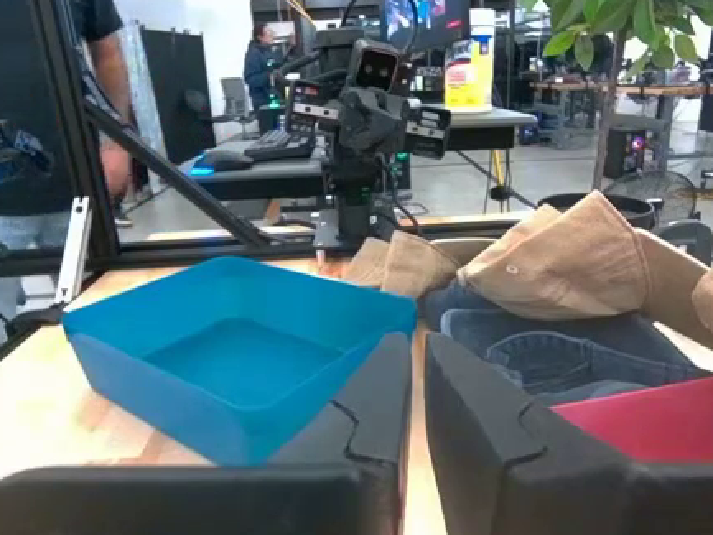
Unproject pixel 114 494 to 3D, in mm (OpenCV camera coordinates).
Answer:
(-16, 15, 35)

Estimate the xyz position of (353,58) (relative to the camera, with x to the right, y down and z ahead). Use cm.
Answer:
(-0.3, -23.7, 60.0)

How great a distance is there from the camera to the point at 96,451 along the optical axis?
390 mm

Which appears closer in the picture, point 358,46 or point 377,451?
point 377,451

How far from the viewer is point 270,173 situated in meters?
1.112

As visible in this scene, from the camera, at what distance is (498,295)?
1.323 feet

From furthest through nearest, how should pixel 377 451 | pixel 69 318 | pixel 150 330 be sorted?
1. pixel 150 330
2. pixel 69 318
3. pixel 377 451

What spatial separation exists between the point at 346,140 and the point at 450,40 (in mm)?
648

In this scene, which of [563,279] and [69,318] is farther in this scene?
[69,318]

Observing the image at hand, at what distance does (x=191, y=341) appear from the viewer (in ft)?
1.789

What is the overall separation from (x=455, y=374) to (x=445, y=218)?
2.677ft

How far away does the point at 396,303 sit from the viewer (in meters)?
0.452

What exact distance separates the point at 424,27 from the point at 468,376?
1.242m

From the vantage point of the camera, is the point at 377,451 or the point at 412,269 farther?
the point at 412,269

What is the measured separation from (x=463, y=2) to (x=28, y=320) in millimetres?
917

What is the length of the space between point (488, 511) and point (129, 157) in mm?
784

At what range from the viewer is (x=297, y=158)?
1202 millimetres

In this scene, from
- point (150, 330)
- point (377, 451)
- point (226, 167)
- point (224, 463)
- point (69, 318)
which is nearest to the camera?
point (377, 451)

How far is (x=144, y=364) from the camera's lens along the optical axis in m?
0.374

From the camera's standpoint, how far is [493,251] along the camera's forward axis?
399 millimetres

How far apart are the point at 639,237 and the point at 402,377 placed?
33.3cm

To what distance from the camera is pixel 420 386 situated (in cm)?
44.3

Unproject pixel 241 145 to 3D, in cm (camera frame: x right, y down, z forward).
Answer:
(-28.4, -30.1, 131.7)
